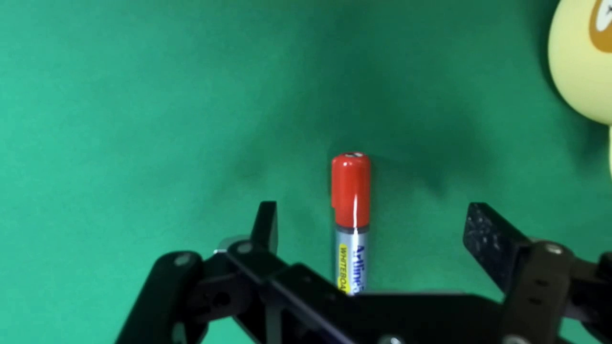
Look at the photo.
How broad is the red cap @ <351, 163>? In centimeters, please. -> Around 1.9 cm, I'd say.
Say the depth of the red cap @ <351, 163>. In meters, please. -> Its depth is about 0.174 m.
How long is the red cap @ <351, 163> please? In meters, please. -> Somewhere around 0.039 m.
